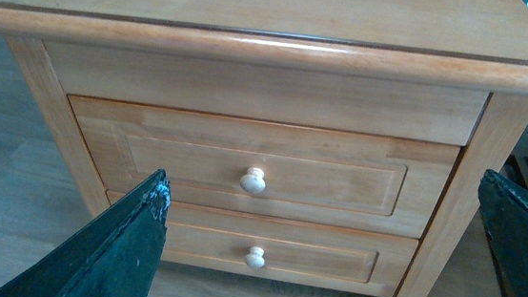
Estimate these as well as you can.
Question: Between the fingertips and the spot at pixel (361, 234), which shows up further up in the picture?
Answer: the fingertips

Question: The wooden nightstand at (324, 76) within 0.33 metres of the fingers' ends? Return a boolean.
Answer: true

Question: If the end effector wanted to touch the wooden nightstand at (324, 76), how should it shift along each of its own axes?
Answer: right by 0.022 metres; down by 0.069 metres; forward by 0.190 metres

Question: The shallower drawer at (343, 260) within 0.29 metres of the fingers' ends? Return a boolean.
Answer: false

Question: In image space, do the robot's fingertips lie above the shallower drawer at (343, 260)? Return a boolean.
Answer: true

